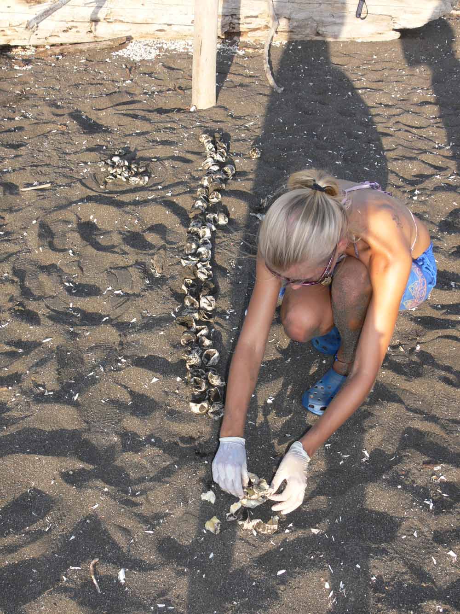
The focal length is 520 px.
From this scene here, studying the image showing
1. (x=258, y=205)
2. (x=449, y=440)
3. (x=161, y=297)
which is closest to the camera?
(x=449, y=440)

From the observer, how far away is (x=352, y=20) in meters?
5.96

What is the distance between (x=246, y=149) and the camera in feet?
14.0

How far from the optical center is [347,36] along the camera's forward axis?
6.04m

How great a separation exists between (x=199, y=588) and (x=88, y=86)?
14.7 ft

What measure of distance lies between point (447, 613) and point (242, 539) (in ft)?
2.65

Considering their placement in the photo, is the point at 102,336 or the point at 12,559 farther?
the point at 102,336

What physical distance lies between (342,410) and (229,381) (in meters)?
0.53

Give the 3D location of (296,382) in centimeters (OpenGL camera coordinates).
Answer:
(36, -40, -280)

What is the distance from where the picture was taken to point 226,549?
214cm

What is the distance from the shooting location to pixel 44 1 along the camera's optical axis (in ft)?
17.0

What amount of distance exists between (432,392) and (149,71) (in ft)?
13.9

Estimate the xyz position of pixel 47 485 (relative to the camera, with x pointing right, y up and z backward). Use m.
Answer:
(-0.79, -0.77, -2.26)

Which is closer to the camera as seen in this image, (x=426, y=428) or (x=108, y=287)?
(x=426, y=428)

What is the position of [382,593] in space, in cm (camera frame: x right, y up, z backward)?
(58, -109, -200)

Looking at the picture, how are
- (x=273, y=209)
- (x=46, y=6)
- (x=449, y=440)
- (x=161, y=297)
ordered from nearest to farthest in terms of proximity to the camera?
(x=273, y=209)
(x=449, y=440)
(x=161, y=297)
(x=46, y=6)

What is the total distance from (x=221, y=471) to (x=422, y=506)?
0.88 metres

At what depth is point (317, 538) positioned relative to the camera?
7.13 ft

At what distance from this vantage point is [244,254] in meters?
3.45

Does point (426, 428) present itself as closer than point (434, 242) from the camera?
Yes

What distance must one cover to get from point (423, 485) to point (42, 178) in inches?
127

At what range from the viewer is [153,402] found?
2.61 meters

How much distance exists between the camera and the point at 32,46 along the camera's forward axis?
5.46 metres
